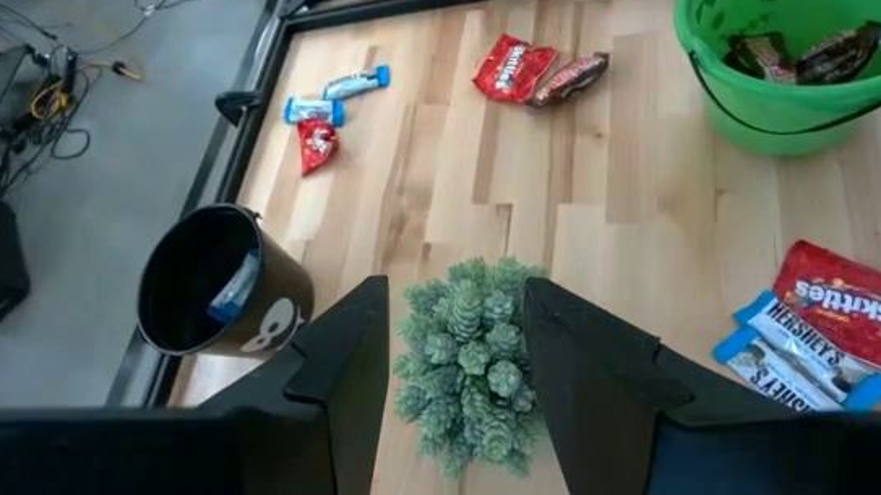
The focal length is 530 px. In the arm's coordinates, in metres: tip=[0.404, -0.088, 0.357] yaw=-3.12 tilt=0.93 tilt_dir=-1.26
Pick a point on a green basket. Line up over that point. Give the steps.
Green basket: pixel (782, 120)
Going straight down, the gripper lands at: (591, 456)
Offset right in the image ~ 0.165 m
Offset up in the image ~ 0.189 m
Image right, in the arm's axes = (cos(yaw), sin(yaw)) = (cos(-3.12), sin(-3.12)) = (-1.000, -0.022)
Image up, in the arm's axes = (-sin(yaw), cos(yaw)) = (0.022, -1.000)
Move = offset right * image right + offset up * image up = 0.165 * (-1.000, -0.022) + 0.189 * (0.022, -1.000) = (-0.161, -0.193) m
Goal = tip + move = (0.404, -0.088) + (-0.161, -0.193) = (0.243, -0.281) m
Length of the move = sqrt((-0.161)**2 + (-0.193)**2) = 0.251 m
Already lined up (within 0.02 m)? 0.251 >= 0.02, so no
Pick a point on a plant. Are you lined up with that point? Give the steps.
Plant: pixel (464, 396)
Going straight down, the gripper lands at: (591, 456)
Offset right in the image ~ -0.064 m
Offset up in the image ~ 0.026 m
Image right, in the arm's axes = (cos(yaw), sin(yaw)) = (cos(-3.12), sin(-3.12)) = (-1.000, -0.022)
Image up, in the arm's axes = (-sin(yaw), cos(yaw)) = (0.022, -1.000)
Move = offset right * image right + offset up * image up = -0.064 * (-1.000, -0.022) + 0.026 * (0.022, -1.000) = (0.065, -0.025) m
Goal = tip + move = (0.404, -0.088) + (0.065, -0.025) = (0.469, -0.113) m
Length of the move = sqrt(0.065**2 + (-0.025)**2) = 0.070 m
Lined up (within 0.02 m)? 0.070 >= 0.02, so no
